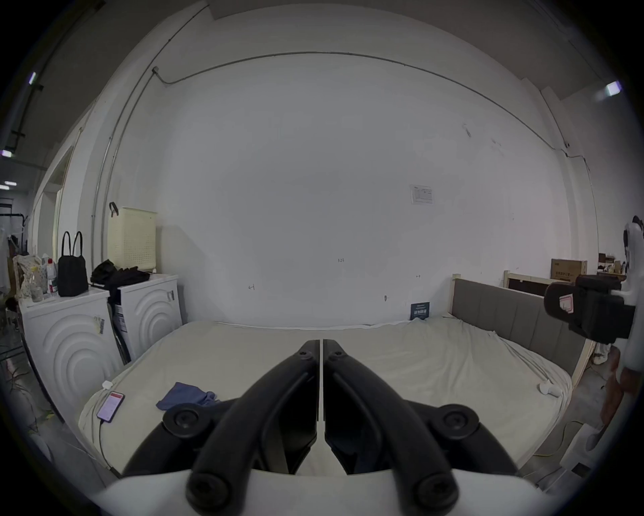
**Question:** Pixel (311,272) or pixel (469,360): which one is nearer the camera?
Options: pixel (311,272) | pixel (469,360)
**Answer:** pixel (469,360)

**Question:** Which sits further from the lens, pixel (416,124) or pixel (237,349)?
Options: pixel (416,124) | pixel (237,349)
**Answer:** pixel (416,124)

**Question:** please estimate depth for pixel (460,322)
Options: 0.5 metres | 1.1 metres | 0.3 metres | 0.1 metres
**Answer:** 1.1 metres

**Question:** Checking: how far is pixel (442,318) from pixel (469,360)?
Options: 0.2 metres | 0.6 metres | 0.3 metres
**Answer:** 0.6 metres

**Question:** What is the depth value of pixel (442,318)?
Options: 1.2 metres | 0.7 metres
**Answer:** 1.2 metres

